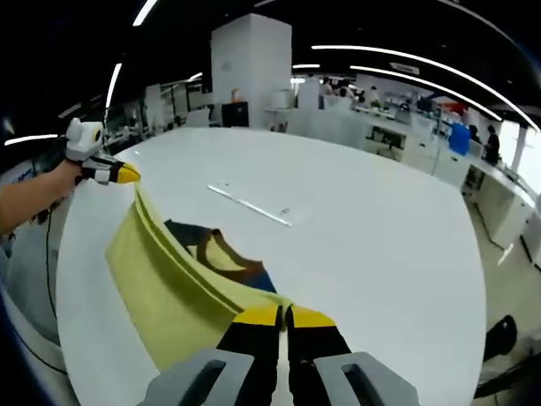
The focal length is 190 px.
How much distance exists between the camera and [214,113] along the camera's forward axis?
2959 millimetres

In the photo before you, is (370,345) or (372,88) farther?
(372,88)

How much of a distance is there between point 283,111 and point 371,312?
2.584 metres

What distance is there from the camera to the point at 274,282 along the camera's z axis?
248 millimetres

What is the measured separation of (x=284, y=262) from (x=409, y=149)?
200.2 cm

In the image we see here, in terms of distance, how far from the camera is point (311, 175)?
53.5 cm

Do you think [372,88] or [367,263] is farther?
[372,88]

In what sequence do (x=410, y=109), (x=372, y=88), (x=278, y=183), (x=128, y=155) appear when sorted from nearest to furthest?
(x=278, y=183)
(x=128, y=155)
(x=410, y=109)
(x=372, y=88)

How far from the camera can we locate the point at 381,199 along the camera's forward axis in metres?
0.415

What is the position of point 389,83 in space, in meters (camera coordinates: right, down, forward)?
(3.605, -3.852, 4.065)

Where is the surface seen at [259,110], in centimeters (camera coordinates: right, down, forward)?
(-17.4, -142.6, 263.6)

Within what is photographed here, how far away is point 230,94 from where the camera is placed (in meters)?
2.661

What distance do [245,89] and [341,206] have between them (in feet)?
9.049

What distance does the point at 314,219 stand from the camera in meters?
0.365

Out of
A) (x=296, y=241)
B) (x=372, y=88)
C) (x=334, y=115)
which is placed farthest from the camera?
(x=372, y=88)

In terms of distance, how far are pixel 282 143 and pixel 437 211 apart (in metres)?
0.675

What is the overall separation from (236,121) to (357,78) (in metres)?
4.745

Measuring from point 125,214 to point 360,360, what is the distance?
58.7 centimetres

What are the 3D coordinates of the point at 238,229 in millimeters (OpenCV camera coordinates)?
(-60, 51, 348)

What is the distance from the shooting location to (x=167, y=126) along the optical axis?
4640 millimetres

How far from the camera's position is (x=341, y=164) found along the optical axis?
1.979 feet

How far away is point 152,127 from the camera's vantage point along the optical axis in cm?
435.0

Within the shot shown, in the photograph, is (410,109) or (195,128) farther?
(410,109)
